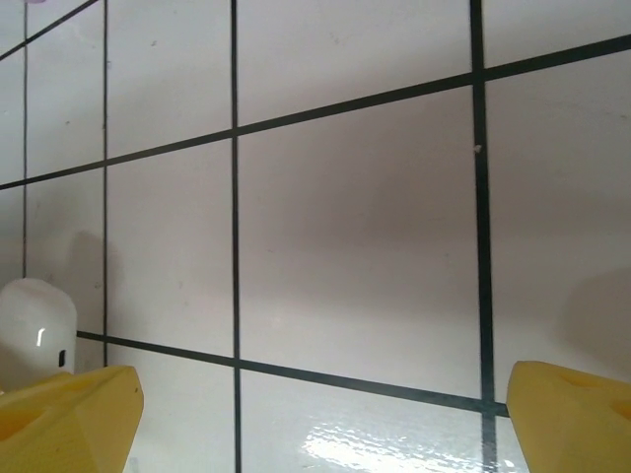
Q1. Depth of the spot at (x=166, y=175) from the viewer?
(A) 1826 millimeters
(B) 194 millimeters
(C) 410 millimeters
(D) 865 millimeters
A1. (B) 194 millimeters

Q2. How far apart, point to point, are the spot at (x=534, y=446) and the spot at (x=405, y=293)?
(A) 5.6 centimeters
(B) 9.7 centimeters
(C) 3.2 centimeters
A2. (A) 5.6 centimeters

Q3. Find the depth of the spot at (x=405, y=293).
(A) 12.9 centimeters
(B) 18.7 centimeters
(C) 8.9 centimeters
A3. (A) 12.9 centimeters

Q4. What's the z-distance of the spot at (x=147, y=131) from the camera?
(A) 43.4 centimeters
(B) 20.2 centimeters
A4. (B) 20.2 centimeters

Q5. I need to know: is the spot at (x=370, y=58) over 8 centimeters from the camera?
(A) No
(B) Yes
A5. (B) Yes

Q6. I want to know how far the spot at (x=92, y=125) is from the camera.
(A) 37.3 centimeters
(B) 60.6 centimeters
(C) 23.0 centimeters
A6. (C) 23.0 centimeters

